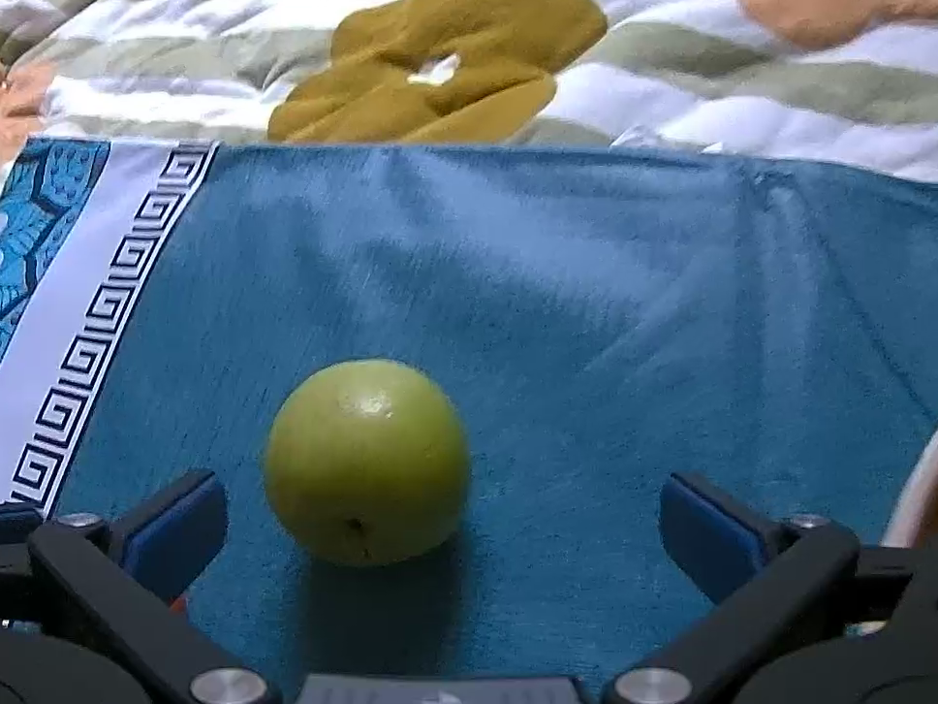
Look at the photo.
(1) Give your best guess for how wide the green apple located at 366,461 is. [millimeters] Just the number.
Solution: 52
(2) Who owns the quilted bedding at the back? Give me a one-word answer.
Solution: Unknown
(3) In this picture, how far from the camera is the striped flowered duvet located at 478,3 in millimeters? Just the number.
Solution: 621
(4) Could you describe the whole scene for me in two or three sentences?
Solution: A round, yellowish-green fruit sits on a blue cloth with a white and black Greek key border along its left side. Behind the cloth is quilted bedding with stripes and large flower shapes, including a mustard-coloured one. Two dark gripper fingers with blue pads reach in from the bottom corners, and part of a pale curved rim shows at the right edge.
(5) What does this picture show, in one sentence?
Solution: A round green fruit rests on a blue cloth between the open fingers of a gripper, with patterned quilted bedding behind it.
